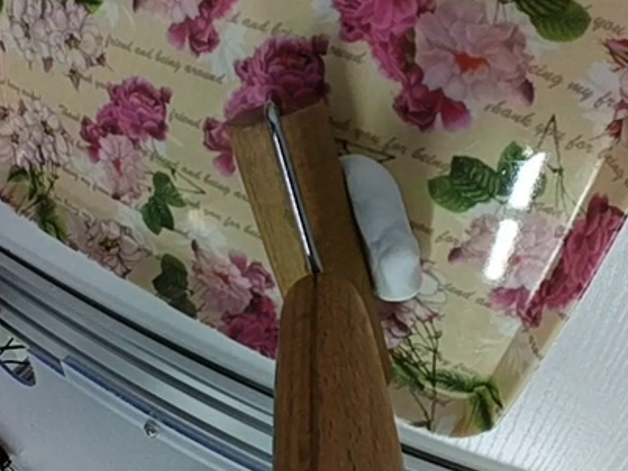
What's the distance to the surface at (135, 439) from the camera position in inches? Roughly is fine. Return JSON.
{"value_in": 15}
From this vantage point, how far off is the surface at (553, 254) in inches? Roughly is fine. Return JSON.
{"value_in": 6}
How far apart are the surface at (136, 195) and the surface at (208, 183) in real space, point to point in inches? Roughly is fine. Return JSON.
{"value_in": 2}
What's the camera's distance to the surface at (527, 16) in inches? Roughly is fine. Return JSON.
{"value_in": 5}
Which is at a greater distance from the camera, the surface at (277, 250) or the surface at (136, 195)? Return JSON.
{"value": "surface at (136, 195)"}
In this picture, how far from the camera is the surface at (285, 233) in inches? Roughly is fine. Return JSON.
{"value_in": 6}
How far back from the lens is the surface at (208, 183) in inches? Roughly is fine. Return JSON.
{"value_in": 8}
How far is it from the surface at (135, 439) over to the surface at (277, 250) in inches? Roughly is fine. Return JSON.
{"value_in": 11}
